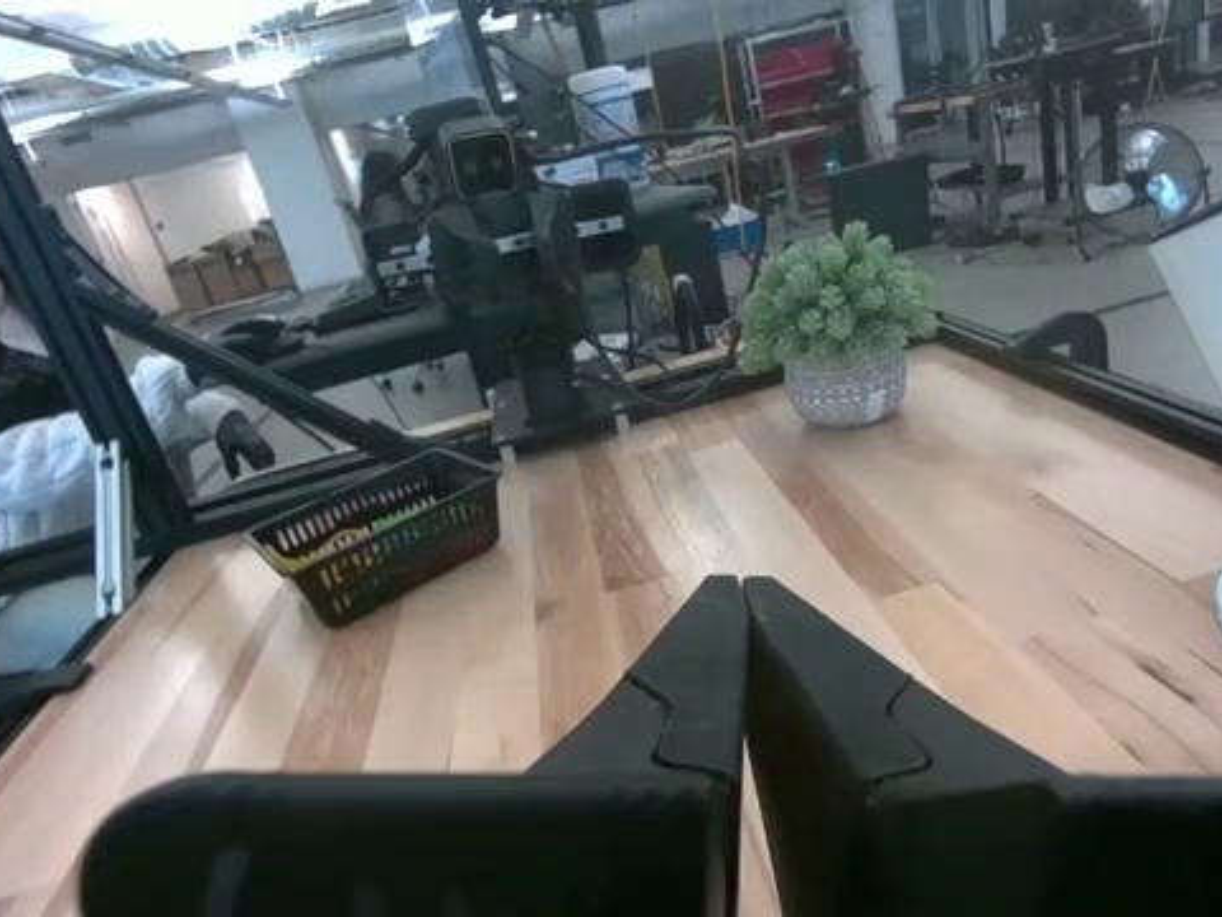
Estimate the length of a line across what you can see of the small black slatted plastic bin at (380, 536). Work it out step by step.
True size ~ 14.3 cm
Edges: (294, 580), (496, 478)
Size in pixels = sqrt((496 - 294)**2 + (580 - 478)**2) = 226 px
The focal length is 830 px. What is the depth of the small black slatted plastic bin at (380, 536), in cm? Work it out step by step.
Distance = focal length * true size / size in pixels = 830 * 14.3 / 226 = 52.5 cm
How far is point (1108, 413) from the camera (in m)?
0.564
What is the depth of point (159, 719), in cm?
47.3
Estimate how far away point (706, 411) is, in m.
0.754
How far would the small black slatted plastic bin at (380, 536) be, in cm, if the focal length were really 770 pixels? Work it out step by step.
Distance = focal length * true size / size in pixels = 770 * 14.3 / 226 = 48.7 cm
